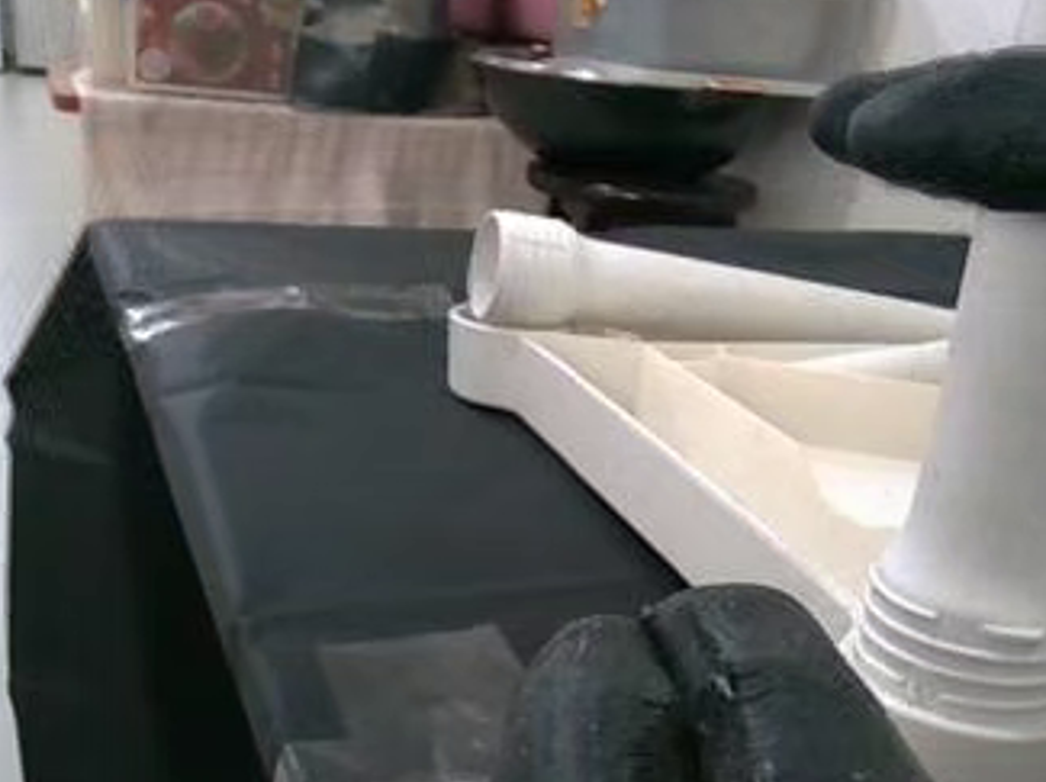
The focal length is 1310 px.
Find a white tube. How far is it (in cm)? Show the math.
Location: (535, 271)
Edges: (471, 262), (869, 341)
Size in pixels = sqrt((869 - 471)^2 + (341 - 262)^2) = 406 px
Physical size ≈ 18.2 cm
Depth = focal length * physical size / size in pixels = 1310 * 18.2 / 406 = 58.7 cm
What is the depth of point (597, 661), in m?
0.087
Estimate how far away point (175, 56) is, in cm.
145.1
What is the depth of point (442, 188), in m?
1.568
